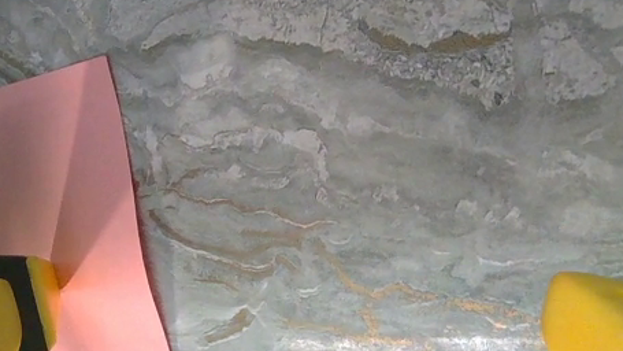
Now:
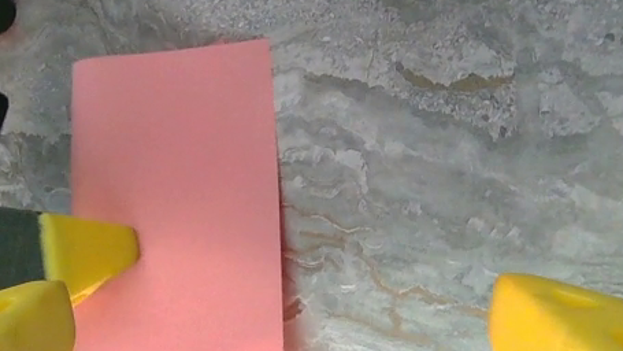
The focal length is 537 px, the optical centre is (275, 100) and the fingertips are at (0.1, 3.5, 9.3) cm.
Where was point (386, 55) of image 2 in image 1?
[345, 12]
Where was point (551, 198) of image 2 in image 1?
[557, 172]
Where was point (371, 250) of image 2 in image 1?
[336, 246]
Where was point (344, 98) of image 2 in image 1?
[291, 66]
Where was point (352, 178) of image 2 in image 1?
[307, 164]
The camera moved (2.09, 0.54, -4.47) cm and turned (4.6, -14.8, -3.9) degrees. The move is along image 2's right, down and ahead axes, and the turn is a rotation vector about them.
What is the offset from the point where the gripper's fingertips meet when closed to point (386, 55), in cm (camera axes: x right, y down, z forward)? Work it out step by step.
Match in image 1: (345, 12)
Lens distortion: small
Without the rotation = (345, 12) rotated by (-4.6, 14.8, 3.9) degrees = (498, 61)
Disparity in x = 498 − 386 = 112 px
Pixels from centre = 498 − 275 = 223 px
Depth = (focal length × move right − pixels from centre × move ahead) / disparity = (537 × 2.09 − 223 × (-4.47)) / 112 = (1122.33 − (-996.81)) / 112 = 2119.14 / 112 = 18.9 cm
Right of the camera = (x − centre x) × depth / focal length = (386 − 275) × 18.9 / 537 = 3.9 cm
Down from the camera = (y − centre y) × depth / focal length = (55 − 100) × 18.9 / 537 = -1.6 cm
From the fingertips = (right, down, depth) − fingertips = (3.9, -1.6, 18.9) − (0.1, 3.5, 9.3) = (3.8, -5.1, 9.6) cm
If I closed now, would that point be between the fingertips? no
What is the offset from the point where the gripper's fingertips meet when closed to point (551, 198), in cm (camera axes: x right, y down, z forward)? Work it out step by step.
Match in image 1: (557, 172)
Lens distortion: small
Without the rotation = (557, 172) rotated by (-4.6, 14.8, 3.9) degrees = (766, 265)
Disparity in x = 766 − 551 = 215 px
Pixels from centre = 766 − 275 = 491 px
Depth = (focal length × move right − pixels from centre × move ahead) / disparity = (537 × 2.09 − 491 × (-4.47)) / 215 = (1122.33 − (-2194.77)) / 215 = 3317.1 / 215 = 15.4 cm
Right of the camera = (x − centre x) × depth / focal length = (551 − 275) × 15.4 / 537 = 7.9 cm
Down from the camera = (y − centre y) × depth / focal length = (198 − 100) × 15.4 / 537 = 2.8 cm
From the fingertips = (right, down, depth) − fingertips = (7.9, 2.8, 15.4) − (0.1, 3.5, 9.3) = (7.8, -0.7, 6.1) cm
If I closed now, would that point be between the fingertips? no
